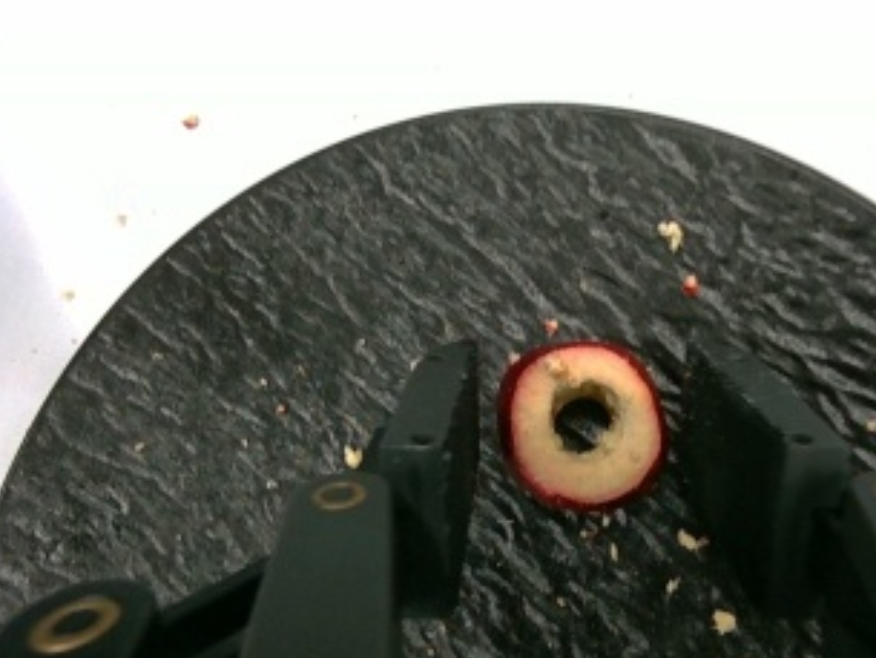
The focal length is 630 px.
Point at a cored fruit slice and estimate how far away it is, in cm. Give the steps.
Location: (590, 475)
Edge pixels: (576, 342), (588, 508)
Apparent span = √((588 - 576)² + (508 - 342)²) = 166 px
Actual span ≈ 2.7 cm
Distance from the camera = focal length × actual span / apparent span = 630 × 2.7 / 166 = 10.2 cm
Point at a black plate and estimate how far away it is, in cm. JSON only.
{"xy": [463, 225], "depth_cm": 12.8}
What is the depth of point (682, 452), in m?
0.116
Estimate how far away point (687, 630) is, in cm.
11.0
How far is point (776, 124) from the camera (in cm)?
13.8
